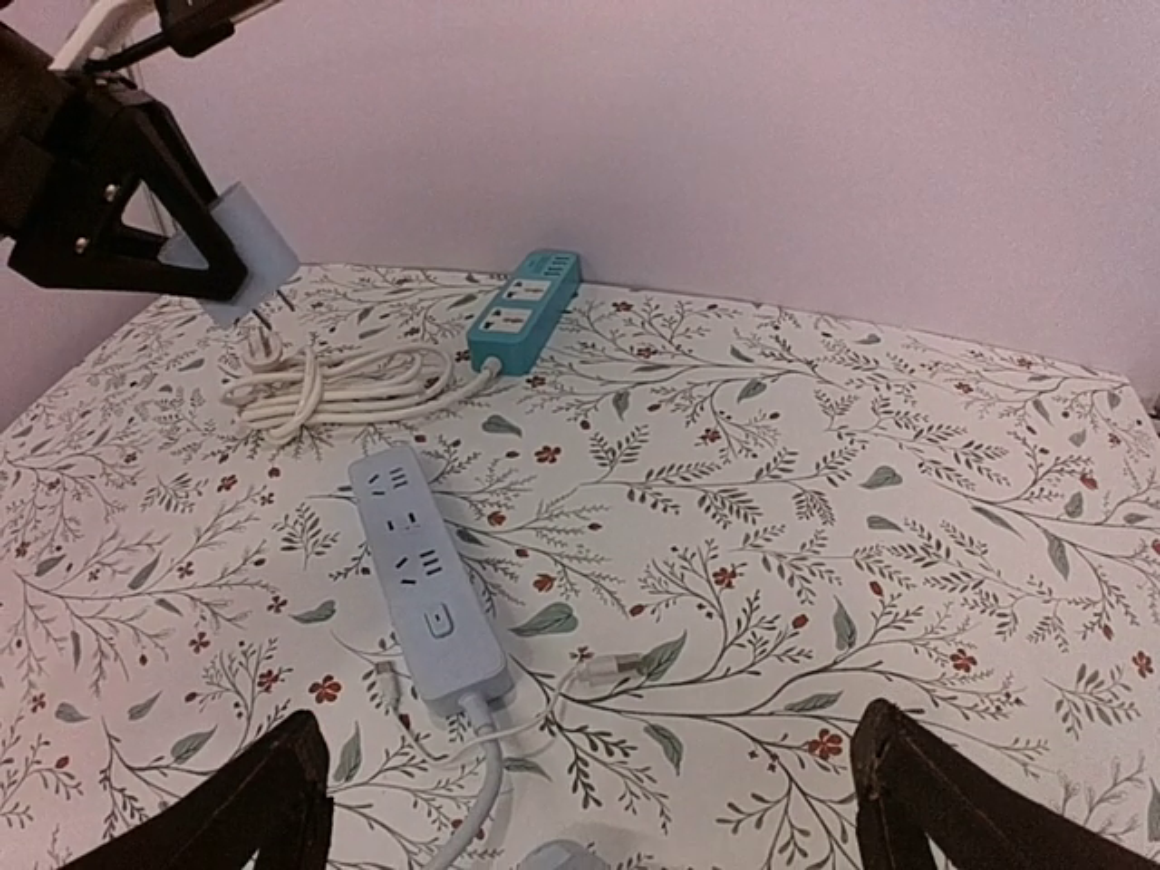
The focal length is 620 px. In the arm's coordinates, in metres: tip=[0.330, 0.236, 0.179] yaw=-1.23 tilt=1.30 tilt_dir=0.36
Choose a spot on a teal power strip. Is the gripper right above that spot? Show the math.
Teal power strip: at (513, 327)
Going straight down, the gripper lands: below the picture
Offset right in the picture ≈ -0.061 m
Offset up in the picture ≈ 0.370 m
Picture right, in the arm's axes = (cos(yaw), sin(yaw)) = (cos(-1.23), sin(-1.23)) = (0.334, -0.942)
Picture up, in the arm's axes = (-sin(yaw), cos(yaw)) = (0.942, 0.334)
Move = offset right × picture right + offset up × picture up = -0.061 × (0.334, -0.942) + 0.370 × (0.942, 0.334) = (0.328, 0.181) m
Goal = tip + move = (0.330, 0.236) + (0.328, 0.181) = (0.658, 0.417) m
Length of the move = √(0.328² + 0.181²) = 0.375 m
Lined up (within 0.02 m)? 0.375 ≥ 0.02, so no
